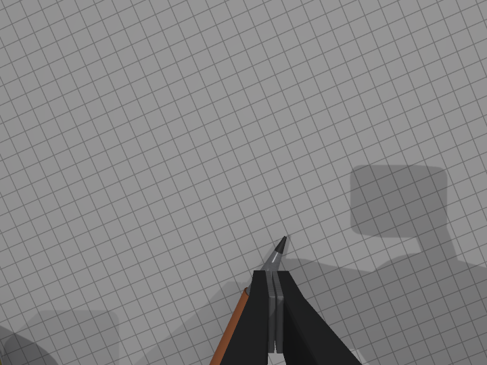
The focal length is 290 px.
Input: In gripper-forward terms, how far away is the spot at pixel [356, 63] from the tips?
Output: About 0.030m along the axis.
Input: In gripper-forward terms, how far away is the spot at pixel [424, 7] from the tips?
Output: About 0.030m along the axis.
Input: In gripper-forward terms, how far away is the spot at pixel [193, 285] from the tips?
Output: About 0.030m along the axis.
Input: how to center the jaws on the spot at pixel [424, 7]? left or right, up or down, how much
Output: Approximately 0.083m right and 0.142m up.
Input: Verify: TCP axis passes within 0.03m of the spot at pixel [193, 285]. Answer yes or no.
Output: no
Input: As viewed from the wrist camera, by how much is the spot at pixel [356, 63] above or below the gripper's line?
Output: 0.113m up in the wrist view.
